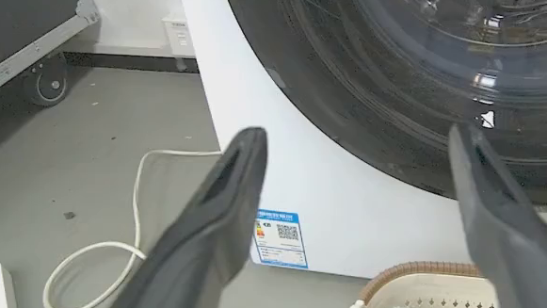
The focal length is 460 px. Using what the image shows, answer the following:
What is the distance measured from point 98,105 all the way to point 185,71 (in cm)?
21.5

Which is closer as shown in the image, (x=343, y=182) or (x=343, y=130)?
(x=343, y=130)

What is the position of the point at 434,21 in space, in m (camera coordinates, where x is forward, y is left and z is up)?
(0.392, -0.144, 0.120)

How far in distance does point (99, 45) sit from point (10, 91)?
22.8 centimetres

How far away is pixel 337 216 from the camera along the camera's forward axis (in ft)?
1.787

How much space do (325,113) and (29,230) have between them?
0.657 metres

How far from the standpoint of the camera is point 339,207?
1.755ft

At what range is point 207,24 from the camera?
1.423 ft

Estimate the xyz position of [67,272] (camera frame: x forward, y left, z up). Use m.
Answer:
(0.775, 0.302, -0.176)

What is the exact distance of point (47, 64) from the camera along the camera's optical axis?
117.5 cm

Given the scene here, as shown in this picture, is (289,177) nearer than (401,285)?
No

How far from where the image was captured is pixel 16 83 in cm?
120.8

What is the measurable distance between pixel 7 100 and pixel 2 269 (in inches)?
25.15

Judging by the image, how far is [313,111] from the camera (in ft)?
1.363

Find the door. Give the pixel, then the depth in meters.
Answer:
(299,70), 0.397 meters

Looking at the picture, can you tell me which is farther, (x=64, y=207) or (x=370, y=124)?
(x=64, y=207)

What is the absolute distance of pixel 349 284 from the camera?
0.639 m

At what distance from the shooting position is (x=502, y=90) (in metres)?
0.386
